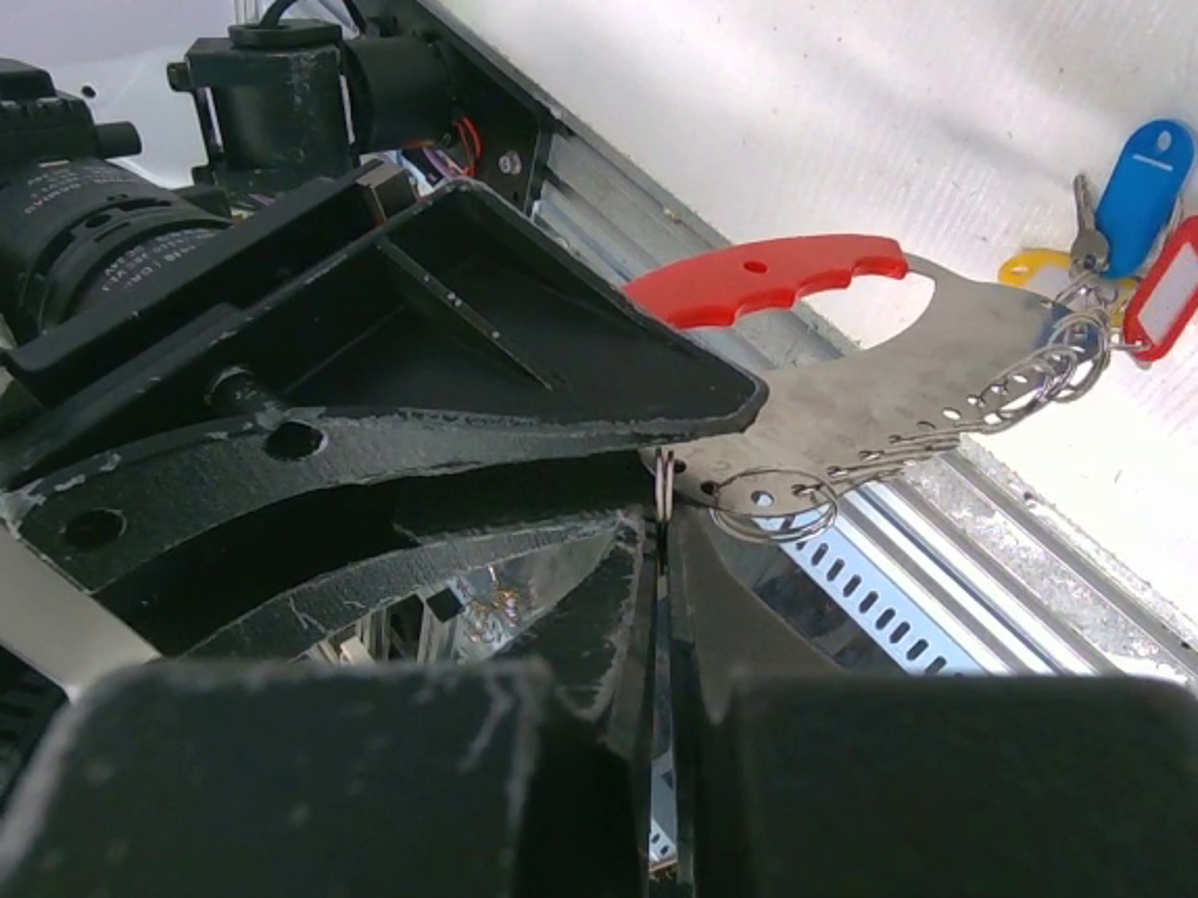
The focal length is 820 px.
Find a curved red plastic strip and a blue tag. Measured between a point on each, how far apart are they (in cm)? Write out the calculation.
Curved red plastic strip: at (706, 289), depth ~ 19.8 cm
Blue tag: at (1157, 157), depth ~ 23.8 cm
Offset in the image plane ~ 14.3 cm
Depth offset = 23.8 - 19.8 = 4.0 cm
Straight-line distance = sqrt(offset in the image plane**2 + depth offset**2) = sqrt(14.3**2 + 4.0**2) = 14.8 cm
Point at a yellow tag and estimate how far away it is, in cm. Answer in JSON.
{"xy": [1040, 272], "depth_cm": 27.8}
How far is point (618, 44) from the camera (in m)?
0.384
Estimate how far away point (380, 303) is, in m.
0.160
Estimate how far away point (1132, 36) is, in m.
0.239
